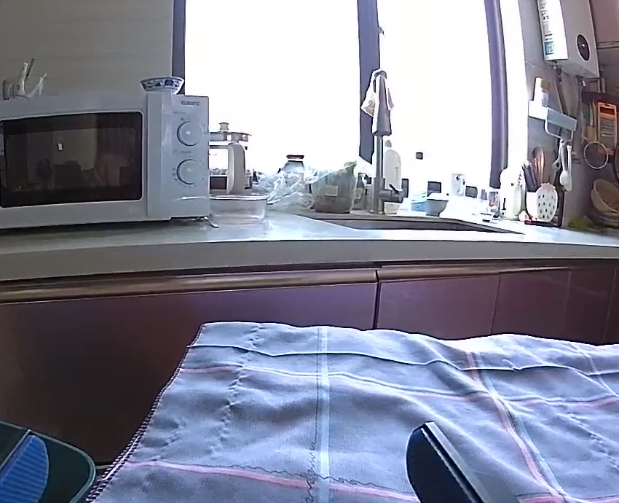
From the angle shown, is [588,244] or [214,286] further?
[588,244]

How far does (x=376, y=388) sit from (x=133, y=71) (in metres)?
1.08

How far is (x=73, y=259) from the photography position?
22.80 inches

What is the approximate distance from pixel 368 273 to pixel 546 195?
1355mm

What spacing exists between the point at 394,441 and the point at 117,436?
53.1cm

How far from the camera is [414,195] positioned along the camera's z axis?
149.6 centimetres

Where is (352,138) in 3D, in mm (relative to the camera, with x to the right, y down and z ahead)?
(159, -399, 1562)

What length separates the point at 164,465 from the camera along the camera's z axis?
0.827ft

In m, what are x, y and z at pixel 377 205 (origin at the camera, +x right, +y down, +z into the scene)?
(0.214, -0.146, 1.391)

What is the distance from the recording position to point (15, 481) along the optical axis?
0.245 feet

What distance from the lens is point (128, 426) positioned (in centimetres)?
65.3

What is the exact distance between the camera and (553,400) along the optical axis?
384 mm

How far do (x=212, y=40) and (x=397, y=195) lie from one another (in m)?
0.76

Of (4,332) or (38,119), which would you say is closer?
(4,332)

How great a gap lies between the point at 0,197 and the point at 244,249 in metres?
0.48

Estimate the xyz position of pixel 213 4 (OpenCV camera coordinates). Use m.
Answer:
(-0.275, -0.818, 1.287)

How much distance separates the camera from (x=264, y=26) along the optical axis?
4.496 feet

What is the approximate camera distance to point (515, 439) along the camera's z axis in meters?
0.32

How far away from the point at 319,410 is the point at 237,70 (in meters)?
1.26

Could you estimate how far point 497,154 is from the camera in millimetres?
1916

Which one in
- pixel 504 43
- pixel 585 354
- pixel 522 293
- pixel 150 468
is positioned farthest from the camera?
pixel 504 43

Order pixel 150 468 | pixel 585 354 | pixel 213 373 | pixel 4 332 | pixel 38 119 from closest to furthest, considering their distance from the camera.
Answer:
pixel 150 468 < pixel 213 373 < pixel 585 354 < pixel 4 332 < pixel 38 119

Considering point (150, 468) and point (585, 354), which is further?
point (585, 354)
